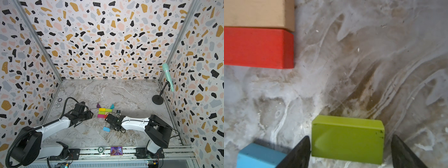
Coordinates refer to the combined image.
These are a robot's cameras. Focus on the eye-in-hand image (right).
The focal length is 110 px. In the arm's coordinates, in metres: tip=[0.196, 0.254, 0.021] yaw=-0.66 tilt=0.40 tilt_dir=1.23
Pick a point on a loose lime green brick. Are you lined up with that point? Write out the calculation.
Loose lime green brick: at (347, 144)
Spot straight below the gripper: (351, 141)
Error right in the image ~ -0.003 m
Error up in the image ~ 0.002 m
Image right, in the arm's axes = (cos(yaw), sin(yaw)) = (cos(-0.66), sin(-0.66)) = (0.790, -0.613)
Image up, in the arm's axes = (-sin(yaw), cos(yaw)) = (0.613, 0.790)
Move = error right * image right + error up * image up = -0.003 * (0.790, -0.613) + 0.002 * (0.613, 0.790) = (-0.001, 0.003) m
Goal = tip + move = (0.196, 0.254) + (-0.001, 0.003) = (0.195, 0.257) m
Distance to move = sqrt((-0.001)**2 + 0.003**2) = 0.003 m
Lined up (within 0.02 m)? 0.003 < 0.02, so yes
